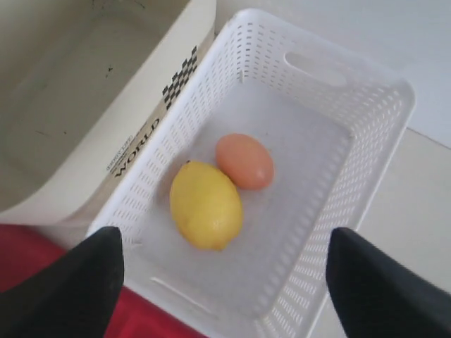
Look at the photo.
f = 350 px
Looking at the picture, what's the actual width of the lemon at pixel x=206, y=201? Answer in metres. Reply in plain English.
Close to 0.066 m.

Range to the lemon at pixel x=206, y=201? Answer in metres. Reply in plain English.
Estimated at 0.256 m.

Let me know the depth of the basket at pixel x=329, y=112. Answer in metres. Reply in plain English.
I'd estimate 0.317 m.

